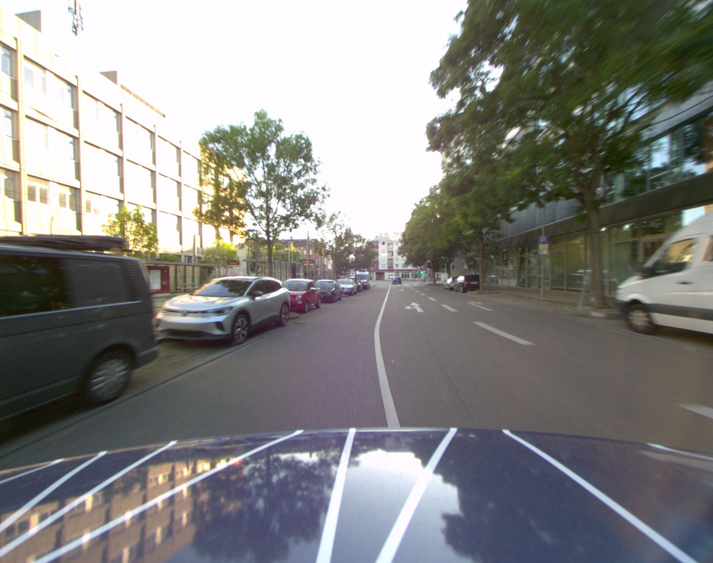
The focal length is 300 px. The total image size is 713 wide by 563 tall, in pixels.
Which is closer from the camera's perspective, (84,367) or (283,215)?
(84,367)

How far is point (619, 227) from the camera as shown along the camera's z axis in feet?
46.6

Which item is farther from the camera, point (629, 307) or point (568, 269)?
point (568, 269)

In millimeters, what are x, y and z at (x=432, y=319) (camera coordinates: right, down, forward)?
(2761, 1400, 10964)

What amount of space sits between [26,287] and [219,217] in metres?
7.42

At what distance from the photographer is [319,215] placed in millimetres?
12825

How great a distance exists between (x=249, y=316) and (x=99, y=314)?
12.7 feet

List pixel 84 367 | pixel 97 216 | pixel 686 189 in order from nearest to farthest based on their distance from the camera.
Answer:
1. pixel 84 367
2. pixel 686 189
3. pixel 97 216

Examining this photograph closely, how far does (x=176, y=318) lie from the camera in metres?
6.41

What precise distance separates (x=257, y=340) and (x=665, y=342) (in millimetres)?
9893

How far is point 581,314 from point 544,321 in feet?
3.74

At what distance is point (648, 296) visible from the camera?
6.71 metres

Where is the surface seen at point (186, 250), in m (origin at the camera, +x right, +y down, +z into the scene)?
(-23.55, -4.34, 40.92)

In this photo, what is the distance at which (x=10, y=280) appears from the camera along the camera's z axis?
2897 mm

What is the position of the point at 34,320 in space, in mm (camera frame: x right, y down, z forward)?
(-3332, 407, 3046)

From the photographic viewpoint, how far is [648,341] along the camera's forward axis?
679 centimetres

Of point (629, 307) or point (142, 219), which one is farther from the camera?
point (142, 219)

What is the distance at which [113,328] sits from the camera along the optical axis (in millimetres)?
3788

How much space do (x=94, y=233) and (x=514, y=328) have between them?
3629cm

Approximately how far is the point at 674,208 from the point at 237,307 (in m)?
15.1

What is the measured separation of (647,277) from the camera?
662cm

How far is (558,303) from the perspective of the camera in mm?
14093

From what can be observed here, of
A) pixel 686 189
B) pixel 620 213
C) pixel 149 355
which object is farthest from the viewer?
pixel 620 213
